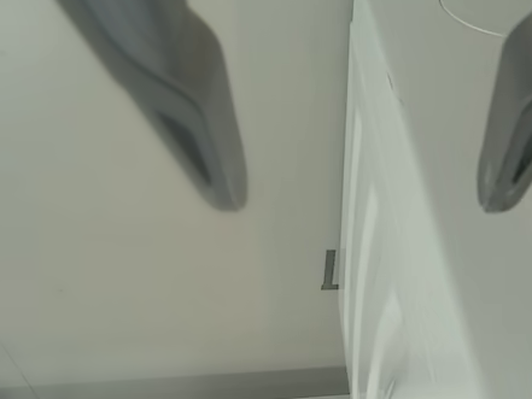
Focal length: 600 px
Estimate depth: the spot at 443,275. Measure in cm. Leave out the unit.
23.6

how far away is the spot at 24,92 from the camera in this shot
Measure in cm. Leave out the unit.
55.1

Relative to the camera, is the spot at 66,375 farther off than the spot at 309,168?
yes

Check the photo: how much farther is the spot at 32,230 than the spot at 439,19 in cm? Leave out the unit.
30.4

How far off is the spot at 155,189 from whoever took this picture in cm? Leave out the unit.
63.6

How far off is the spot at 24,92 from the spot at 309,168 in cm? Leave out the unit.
26.0

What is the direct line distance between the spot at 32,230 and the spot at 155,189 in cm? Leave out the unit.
14.3

